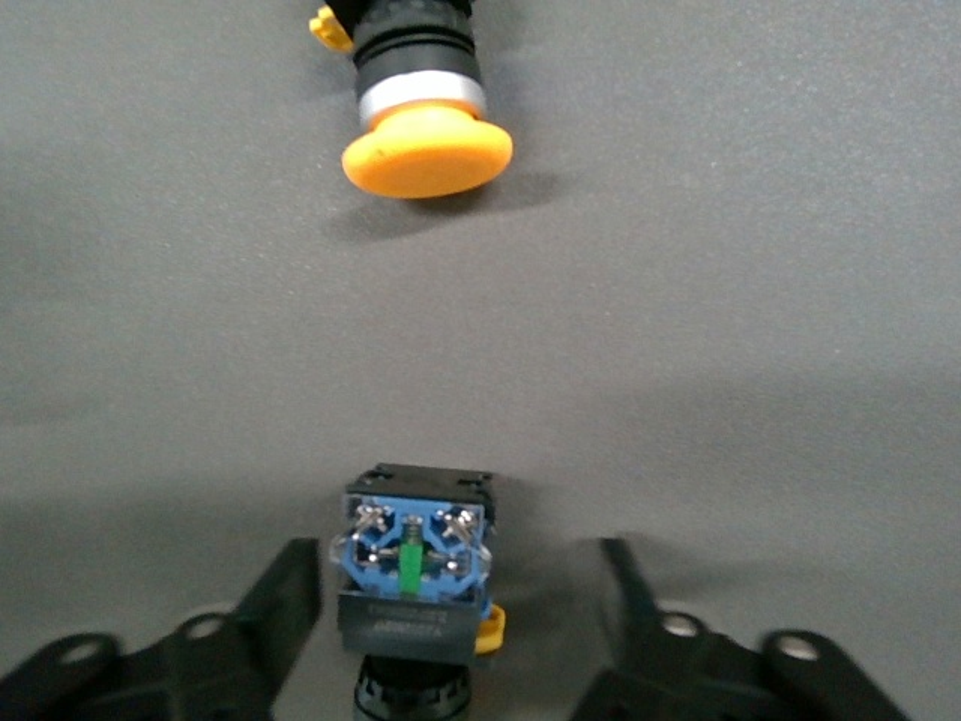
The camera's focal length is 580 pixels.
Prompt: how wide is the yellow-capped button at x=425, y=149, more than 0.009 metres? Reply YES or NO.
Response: YES.

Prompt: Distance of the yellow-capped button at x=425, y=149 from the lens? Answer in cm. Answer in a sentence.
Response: The distance from the camera to the yellow-capped button at x=425, y=149 is 12 centimetres.

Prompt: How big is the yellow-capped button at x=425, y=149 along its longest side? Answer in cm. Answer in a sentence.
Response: Taking its longest dimension, the yellow-capped button at x=425, y=149 measures about 4 centimetres.

